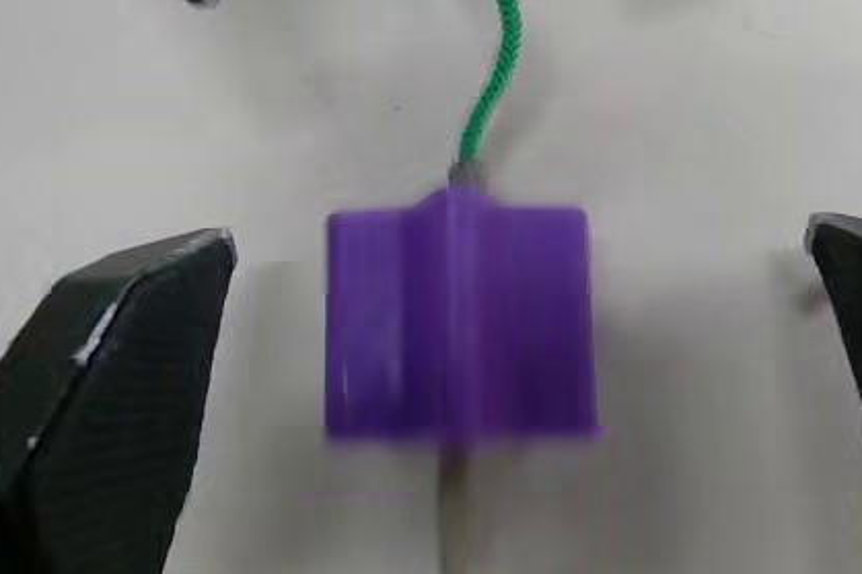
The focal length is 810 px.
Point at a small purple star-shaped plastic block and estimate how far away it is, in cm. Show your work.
Location: (457, 293)
Endpoints: (328, 316), (589, 316)
Span in pixels = 589 - 328 = 261 px
Actual span: about 3.0 cm
Depth = focal length * actual span / span in pixels = 810 * 3.0 / 261 = 9.3 cm
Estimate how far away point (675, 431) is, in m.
0.10
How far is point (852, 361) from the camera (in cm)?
9.4
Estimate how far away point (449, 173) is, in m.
0.12
